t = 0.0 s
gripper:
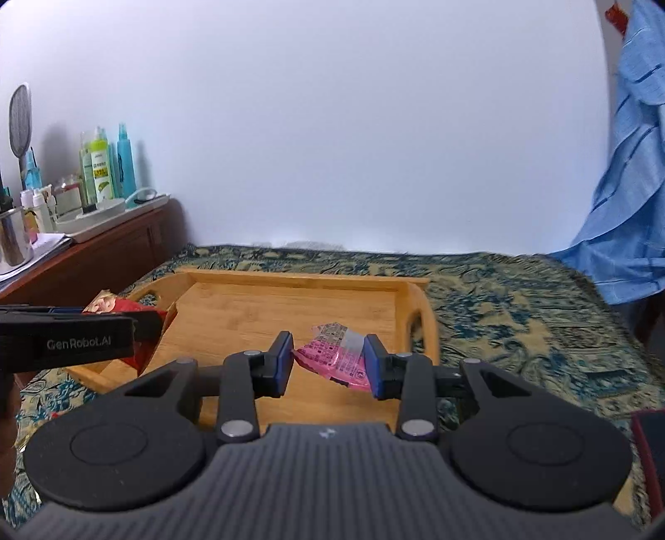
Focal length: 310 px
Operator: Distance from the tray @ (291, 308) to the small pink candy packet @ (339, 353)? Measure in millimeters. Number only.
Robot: 235
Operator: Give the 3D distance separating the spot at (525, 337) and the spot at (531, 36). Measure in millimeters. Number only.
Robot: 575
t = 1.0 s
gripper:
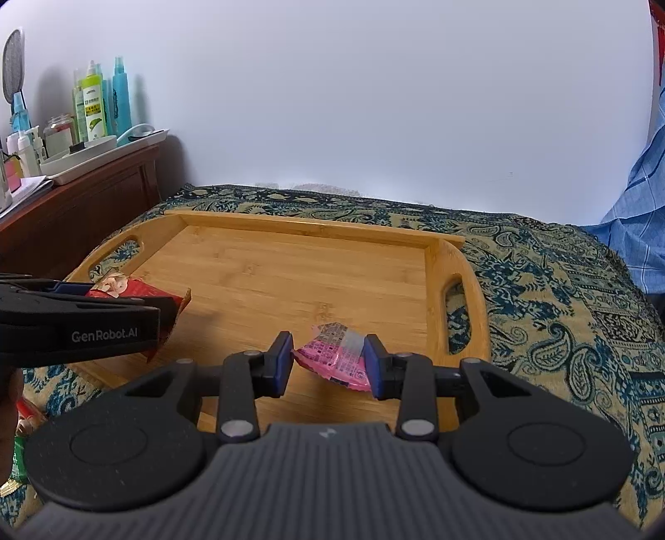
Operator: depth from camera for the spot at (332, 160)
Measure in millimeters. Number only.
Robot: 538
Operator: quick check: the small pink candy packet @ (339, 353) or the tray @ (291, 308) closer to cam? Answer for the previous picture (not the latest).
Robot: small pink candy packet
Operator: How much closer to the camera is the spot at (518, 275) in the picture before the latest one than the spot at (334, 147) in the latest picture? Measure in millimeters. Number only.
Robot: 82
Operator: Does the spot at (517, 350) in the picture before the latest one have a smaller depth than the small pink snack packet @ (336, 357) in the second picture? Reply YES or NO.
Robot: NO.
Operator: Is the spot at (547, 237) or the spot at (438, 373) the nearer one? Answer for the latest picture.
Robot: spot at (438, 373)
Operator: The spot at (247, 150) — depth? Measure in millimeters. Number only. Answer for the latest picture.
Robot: 560
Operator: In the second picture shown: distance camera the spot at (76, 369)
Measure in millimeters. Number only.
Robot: 170
